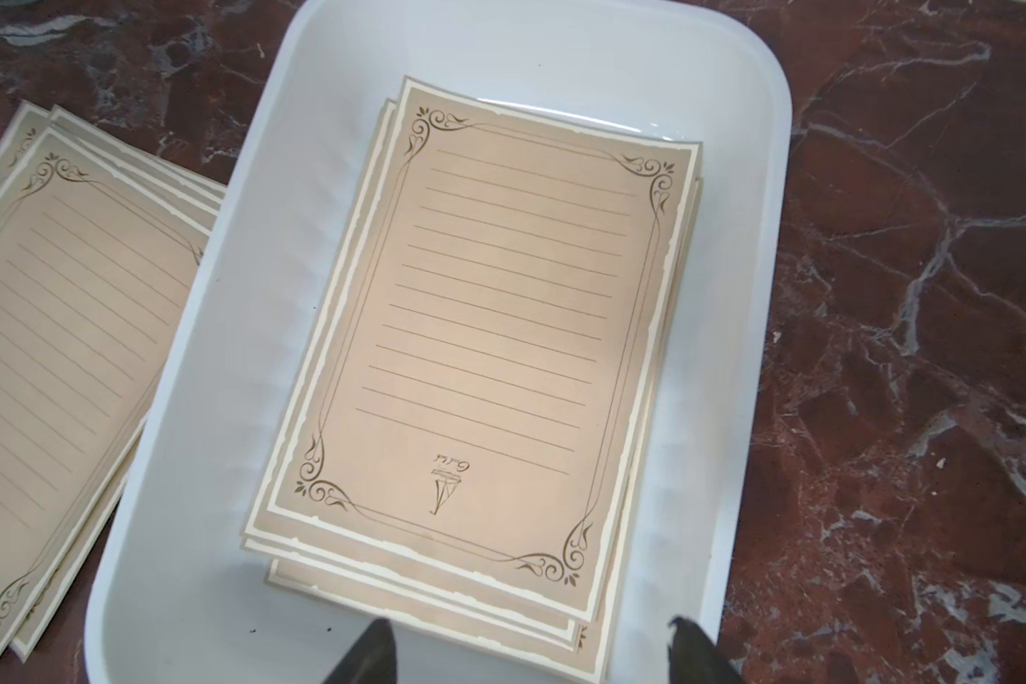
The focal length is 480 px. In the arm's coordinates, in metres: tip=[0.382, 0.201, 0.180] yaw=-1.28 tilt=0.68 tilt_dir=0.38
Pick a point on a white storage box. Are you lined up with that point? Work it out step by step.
White storage box: pixel (213, 652)
Where the gripper would land if it went straight down: (553, 539)
Gap right in the image ~ -0.165 m
Gap up in the image ~ -0.049 m
Image right, in the arm's axes = (cos(yaw), sin(yaw)) = (cos(-1.28), sin(-1.28)) = (0.287, -0.958)
Image up, in the arm's axes = (-sin(yaw), cos(yaw)) = (0.958, 0.287)
Move = gap right * image right + gap up * image up = -0.165 * (0.287, -0.958) + (-0.049) * (0.958, 0.287) = (-0.094, 0.144) m
Target = tip + move = (0.382, 0.201) + (-0.094, 0.144) = (0.288, 0.345) m
Distance to move = sqrt((-0.094)**2 + 0.144**2) = 0.172 m
Lined up (within 0.02 m)? 0.172 >= 0.02, so no
